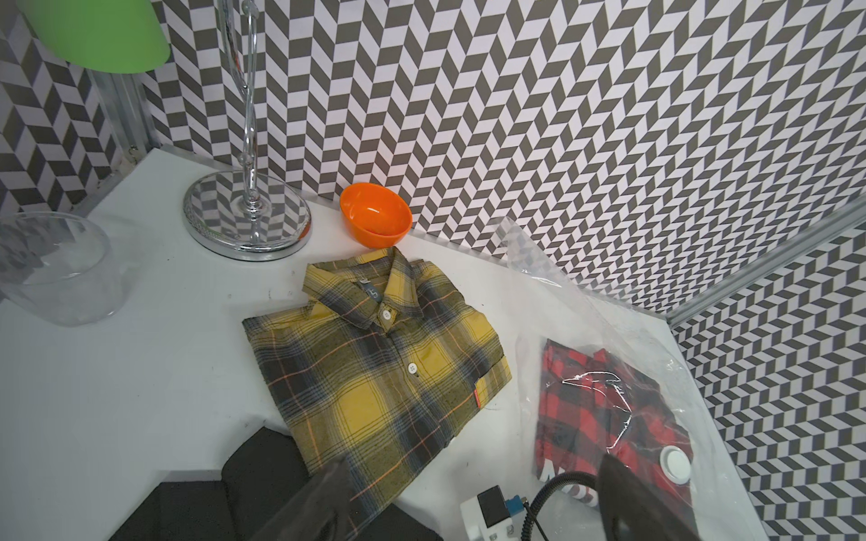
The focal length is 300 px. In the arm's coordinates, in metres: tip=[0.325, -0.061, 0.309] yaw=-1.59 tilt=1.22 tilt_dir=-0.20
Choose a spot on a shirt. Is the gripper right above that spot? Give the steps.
Shirt: pixel (383, 363)
Where the gripper would land: (312, 523)
Error right in the picture ≈ 0.037 m
Error up in the picture ≈ 0.143 m
Picture right, in the arm's axes = (cos(yaw), sin(yaw)) = (cos(-1.59), sin(-1.59)) = (-0.019, -1.000)
Picture up, in the arm's axes = (-sin(yaw), cos(yaw)) = (1.000, -0.019)
Move = error right × picture right + error up × picture up = 0.037 × (-0.019, -1.000) + 0.143 × (1.000, -0.019) = (0.142, -0.040) m
Goal = tip + move = (0.325, -0.061) + (0.142, -0.040) = (0.467, -0.101) m
Distance to move = √(0.142² + (-0.040)²) = 0.148 m
Lined up (within 0.02 m)? 0.148 ≥ 0.02, so no
